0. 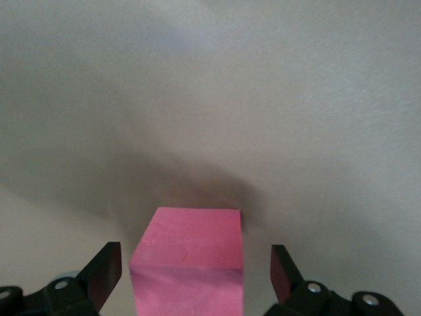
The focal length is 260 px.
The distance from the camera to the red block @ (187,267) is 12.3 centimetres.
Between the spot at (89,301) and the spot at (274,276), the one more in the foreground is the spot at (89,301).
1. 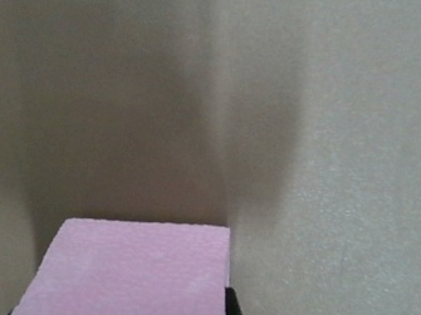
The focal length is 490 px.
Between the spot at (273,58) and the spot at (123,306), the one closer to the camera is the spot at (123,306).
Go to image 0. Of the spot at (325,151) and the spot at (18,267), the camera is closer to the spot at (325,151).
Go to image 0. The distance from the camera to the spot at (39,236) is 20.1 centimetres.
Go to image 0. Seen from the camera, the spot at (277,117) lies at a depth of 15.6 centimetres.
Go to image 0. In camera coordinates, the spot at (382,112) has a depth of 15.0 centimetres.
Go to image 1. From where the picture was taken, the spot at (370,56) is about 15.7 centimetres away.
